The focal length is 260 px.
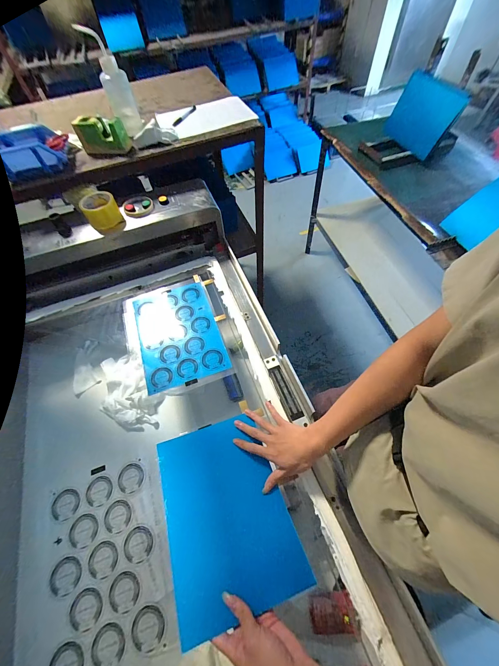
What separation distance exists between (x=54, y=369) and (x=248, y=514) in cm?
76.9

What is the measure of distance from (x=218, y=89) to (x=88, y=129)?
0.499 metres

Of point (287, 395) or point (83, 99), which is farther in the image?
point (83, 99)

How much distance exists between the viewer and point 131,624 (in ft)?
1.405

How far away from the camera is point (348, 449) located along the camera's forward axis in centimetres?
49.5

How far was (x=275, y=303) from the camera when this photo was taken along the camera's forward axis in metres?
1.771

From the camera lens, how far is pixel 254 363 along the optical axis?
652 mm

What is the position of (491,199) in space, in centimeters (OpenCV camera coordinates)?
(82.0, -45.3, 89.6)

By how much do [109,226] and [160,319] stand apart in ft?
0.968

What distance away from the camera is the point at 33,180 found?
696 millimetres

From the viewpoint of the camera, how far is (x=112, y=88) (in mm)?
707

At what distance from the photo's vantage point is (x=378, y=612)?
41.9cm

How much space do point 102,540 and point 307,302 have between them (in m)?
1.599

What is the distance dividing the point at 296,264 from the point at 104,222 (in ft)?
4.898

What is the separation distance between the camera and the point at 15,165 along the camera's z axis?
67.1cm

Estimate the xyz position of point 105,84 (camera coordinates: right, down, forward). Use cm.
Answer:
(-37.7, -65.3, 69.6)

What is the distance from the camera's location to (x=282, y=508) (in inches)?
19.46

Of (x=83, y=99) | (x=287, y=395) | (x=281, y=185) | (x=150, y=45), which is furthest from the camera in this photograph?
(x=281, y=185)

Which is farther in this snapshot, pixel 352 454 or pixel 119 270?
pixel 119 270

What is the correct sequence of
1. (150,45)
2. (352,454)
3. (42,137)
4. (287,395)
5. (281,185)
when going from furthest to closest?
(281,185), (150,45), (42,137), (287,395), (352,454)

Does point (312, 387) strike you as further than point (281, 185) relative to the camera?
No

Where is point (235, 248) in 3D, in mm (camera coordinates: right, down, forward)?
(-65, -380, 1198)

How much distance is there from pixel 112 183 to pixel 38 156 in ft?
0.553
